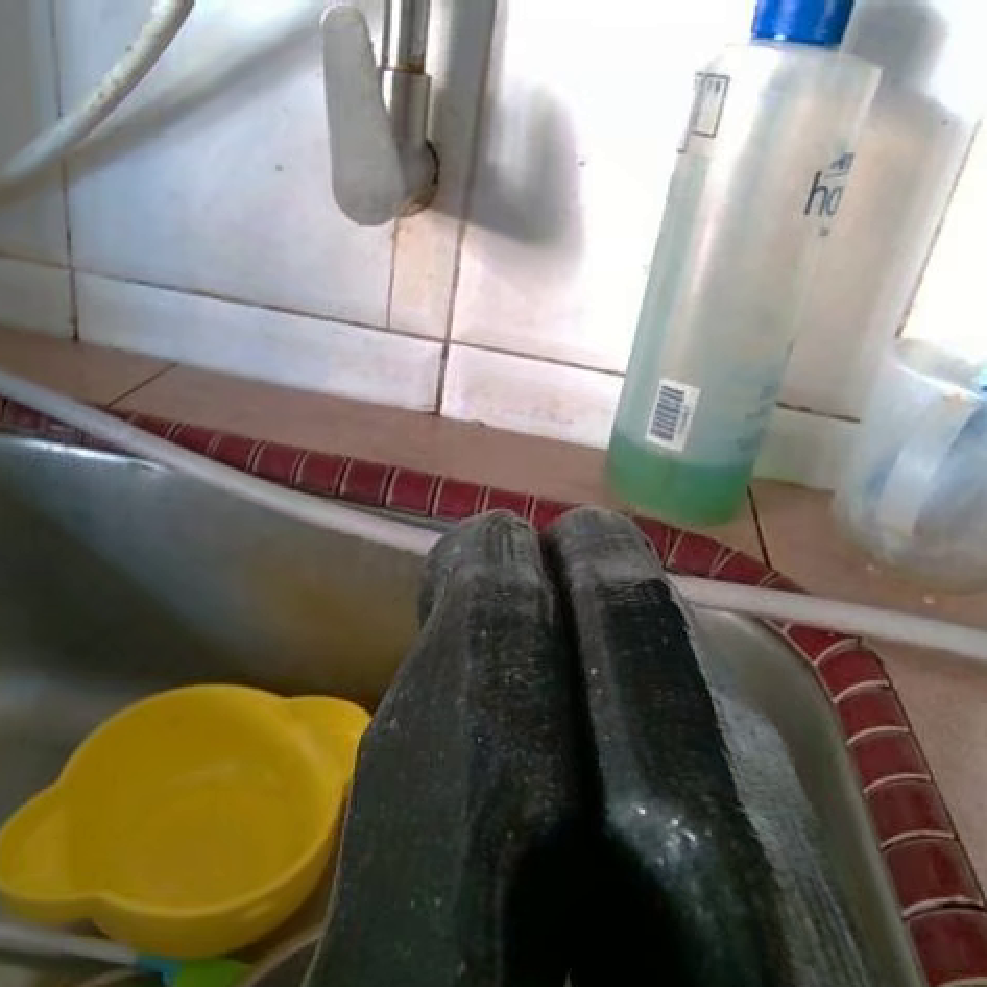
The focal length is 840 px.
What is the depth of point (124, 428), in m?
0.353
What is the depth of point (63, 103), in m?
0.387
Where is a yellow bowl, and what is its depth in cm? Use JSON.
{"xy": [172, 825], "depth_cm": 31.8}
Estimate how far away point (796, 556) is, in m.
0.339
